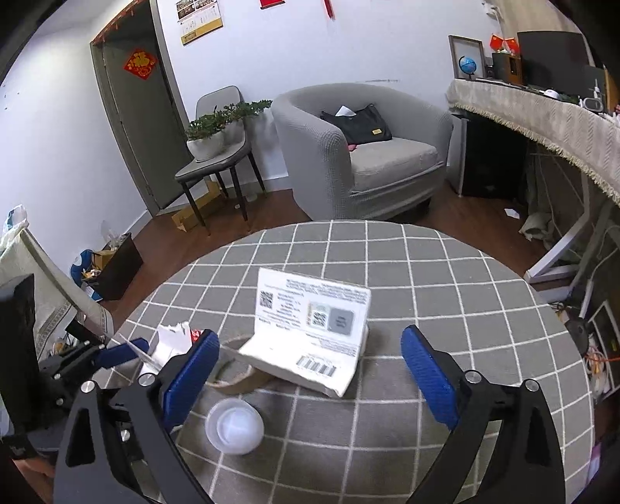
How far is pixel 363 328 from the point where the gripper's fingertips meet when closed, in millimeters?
29

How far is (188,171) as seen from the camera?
1.122m

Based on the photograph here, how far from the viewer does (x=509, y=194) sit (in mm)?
1061

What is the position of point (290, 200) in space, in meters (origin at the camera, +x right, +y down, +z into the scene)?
(-0.120, -0.386, 1.484)

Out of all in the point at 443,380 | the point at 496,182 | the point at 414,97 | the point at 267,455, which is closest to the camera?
the point at 443,380

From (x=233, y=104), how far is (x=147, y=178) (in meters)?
1.328

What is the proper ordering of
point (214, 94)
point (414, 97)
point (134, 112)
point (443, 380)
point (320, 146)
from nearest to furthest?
point (443, 380), point (320, 146), point (414, 97), point (214, 94), point (134, 112)

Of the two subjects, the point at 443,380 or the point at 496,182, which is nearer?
the point at 443,380

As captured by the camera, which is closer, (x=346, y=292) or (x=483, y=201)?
(x=346, y=292)

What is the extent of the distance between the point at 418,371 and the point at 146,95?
2734 millimetres

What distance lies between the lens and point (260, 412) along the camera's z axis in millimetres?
135

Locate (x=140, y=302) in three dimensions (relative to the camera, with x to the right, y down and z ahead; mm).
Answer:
(-936, 226, 1056)

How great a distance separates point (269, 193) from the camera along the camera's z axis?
64.47 inches

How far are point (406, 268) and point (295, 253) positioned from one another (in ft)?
0.372

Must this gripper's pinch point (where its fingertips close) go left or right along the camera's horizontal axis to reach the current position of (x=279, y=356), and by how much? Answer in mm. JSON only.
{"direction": "left", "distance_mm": 20}

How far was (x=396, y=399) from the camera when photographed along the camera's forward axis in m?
0.124

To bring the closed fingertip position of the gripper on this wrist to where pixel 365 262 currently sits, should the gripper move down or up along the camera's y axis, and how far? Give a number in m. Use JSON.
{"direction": "up", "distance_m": 0.035}

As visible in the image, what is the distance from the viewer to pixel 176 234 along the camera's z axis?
60.19 inches

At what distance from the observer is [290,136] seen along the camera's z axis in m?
0.825

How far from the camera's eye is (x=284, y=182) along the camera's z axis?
5.213 feet

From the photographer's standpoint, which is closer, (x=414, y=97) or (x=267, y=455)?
(x=267, y=455)

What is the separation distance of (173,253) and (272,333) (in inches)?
57.35

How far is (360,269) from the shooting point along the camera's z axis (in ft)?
0.703

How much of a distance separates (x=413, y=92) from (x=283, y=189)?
3.627 ft

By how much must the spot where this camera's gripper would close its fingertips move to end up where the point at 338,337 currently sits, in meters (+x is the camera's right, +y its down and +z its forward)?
(0.015, 0.007, 0.001)

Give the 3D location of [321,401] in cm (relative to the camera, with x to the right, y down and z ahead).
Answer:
(0.8, 9.0, 13.5)

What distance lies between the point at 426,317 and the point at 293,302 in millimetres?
103
